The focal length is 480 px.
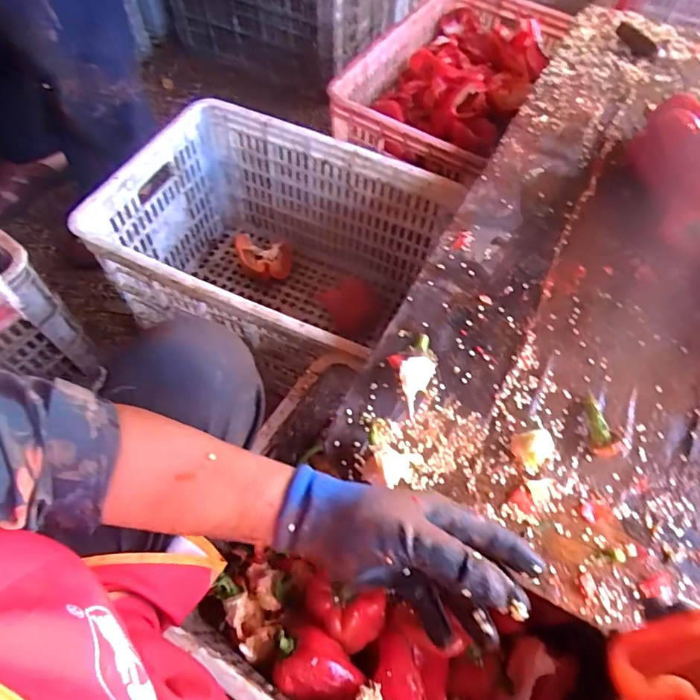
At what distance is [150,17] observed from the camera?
1311mm

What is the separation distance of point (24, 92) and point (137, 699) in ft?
3.22

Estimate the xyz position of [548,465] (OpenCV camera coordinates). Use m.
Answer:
(0.191, 0.111, 0.467)

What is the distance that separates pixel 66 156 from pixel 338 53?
2.333 feet

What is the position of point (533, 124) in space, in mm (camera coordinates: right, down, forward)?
(279, -342, 735)

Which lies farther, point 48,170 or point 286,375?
point 48,170

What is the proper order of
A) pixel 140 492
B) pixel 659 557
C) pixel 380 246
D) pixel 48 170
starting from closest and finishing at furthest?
pixel 140 492
pixel 659 557
pixel 380 246
pixel 48 170

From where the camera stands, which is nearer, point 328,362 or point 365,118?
point 328,362

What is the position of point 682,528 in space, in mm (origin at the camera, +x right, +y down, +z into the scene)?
(309, 166, 449)

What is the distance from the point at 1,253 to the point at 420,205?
2.047ft

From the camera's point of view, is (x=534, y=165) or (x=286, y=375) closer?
(x=534, y=165)

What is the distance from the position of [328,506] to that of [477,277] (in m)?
0.36

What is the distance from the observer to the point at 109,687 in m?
0.26

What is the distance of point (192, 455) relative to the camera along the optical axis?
347 mm

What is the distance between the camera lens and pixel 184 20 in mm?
1300

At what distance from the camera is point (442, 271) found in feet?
1.93

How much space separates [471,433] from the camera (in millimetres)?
485

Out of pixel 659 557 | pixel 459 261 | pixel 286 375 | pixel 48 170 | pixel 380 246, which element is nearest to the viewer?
pixel 659 557

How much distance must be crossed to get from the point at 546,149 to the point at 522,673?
2.349 feet

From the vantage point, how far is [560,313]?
1.832 feet

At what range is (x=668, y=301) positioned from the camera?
22.48 inches

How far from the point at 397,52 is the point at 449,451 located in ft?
2.91

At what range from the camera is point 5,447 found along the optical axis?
0.29m
